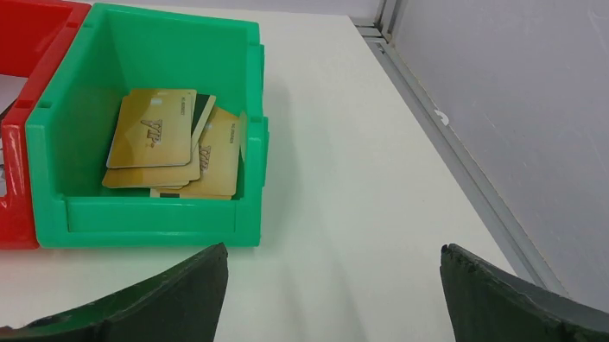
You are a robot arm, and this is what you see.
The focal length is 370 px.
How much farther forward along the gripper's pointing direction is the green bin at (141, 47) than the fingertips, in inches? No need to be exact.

8 inches

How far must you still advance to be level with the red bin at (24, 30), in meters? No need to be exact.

0.19 meters

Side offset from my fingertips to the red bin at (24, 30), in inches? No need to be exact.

Left: 9 inches

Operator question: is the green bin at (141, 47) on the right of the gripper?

No

